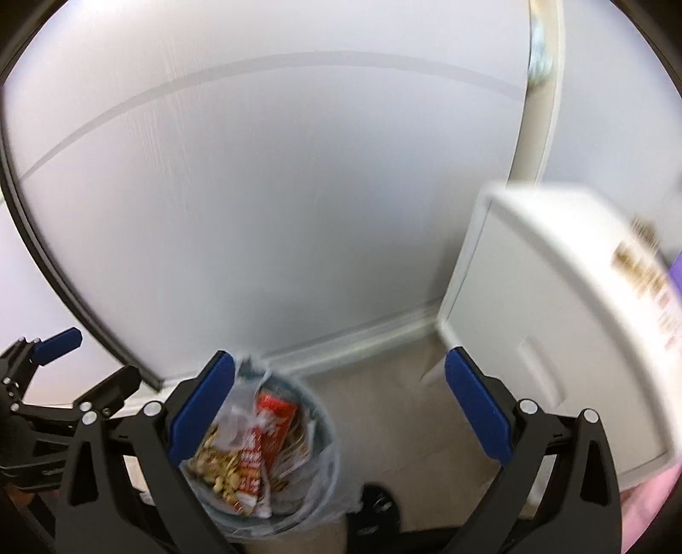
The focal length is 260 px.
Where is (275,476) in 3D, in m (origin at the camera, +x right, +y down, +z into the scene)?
(-0.091, 0.283, 0.295)

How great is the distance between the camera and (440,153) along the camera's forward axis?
1.195ft

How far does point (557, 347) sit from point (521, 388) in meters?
0.093

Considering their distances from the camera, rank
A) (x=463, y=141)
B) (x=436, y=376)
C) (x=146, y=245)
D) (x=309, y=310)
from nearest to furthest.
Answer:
(x=146, y=245), (x=463, y=141), (x=309, y=310), (x=436, y=376)

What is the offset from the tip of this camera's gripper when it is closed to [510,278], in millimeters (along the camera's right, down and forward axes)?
(195, -41, 124)

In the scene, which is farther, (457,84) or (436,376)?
(436,376)

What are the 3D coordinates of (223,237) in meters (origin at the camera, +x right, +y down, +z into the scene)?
(-0.166, -0.065, 0.346)

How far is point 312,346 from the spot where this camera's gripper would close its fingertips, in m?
0.508

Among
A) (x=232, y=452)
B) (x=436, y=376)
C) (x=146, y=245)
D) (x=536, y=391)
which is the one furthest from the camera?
(x=436, y=376)

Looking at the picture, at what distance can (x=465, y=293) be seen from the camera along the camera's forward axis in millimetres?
352

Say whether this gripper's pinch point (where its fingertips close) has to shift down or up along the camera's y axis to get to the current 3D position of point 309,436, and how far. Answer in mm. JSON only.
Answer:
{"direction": "down", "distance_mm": 165}

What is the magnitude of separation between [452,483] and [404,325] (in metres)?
0.434

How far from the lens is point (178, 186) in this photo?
0.884 ft

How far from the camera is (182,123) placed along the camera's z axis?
0.220 m

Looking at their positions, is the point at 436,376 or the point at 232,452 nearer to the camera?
the point at 232,452

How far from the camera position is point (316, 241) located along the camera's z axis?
411 millimetres

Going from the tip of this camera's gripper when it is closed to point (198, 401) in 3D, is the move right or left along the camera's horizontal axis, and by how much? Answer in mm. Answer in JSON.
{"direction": "left", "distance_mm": 49}

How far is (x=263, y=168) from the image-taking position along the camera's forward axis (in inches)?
11.81

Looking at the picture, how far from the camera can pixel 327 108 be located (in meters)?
0.272

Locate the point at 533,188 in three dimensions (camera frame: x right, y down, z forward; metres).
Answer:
(0.268, -0.129, 0.269)

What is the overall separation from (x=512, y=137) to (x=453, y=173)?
176 millimetres

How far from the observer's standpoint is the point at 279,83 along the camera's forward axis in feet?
0.758

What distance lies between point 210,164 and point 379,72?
24.4 cm

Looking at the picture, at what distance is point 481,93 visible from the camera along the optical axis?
0.983ft

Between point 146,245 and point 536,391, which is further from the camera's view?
point 146,245

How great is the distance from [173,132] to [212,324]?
34.9 centimetres

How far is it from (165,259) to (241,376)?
0.209 metres
